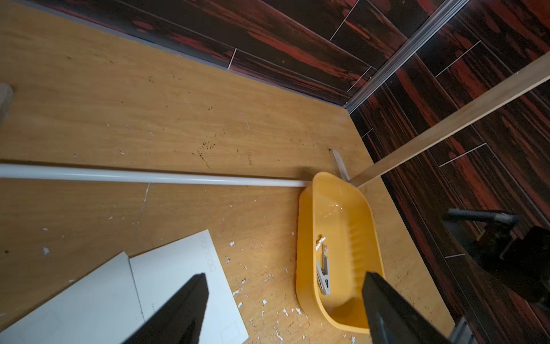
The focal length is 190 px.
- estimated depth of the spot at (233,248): 28.8 cm
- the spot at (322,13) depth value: 45.3 cm
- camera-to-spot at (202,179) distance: 29.8 cm
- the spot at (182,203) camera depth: 27.9 cm
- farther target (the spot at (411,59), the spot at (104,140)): The spot at (411,59)
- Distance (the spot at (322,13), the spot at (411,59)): 35.0 cm
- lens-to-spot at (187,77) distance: 39.4 cm
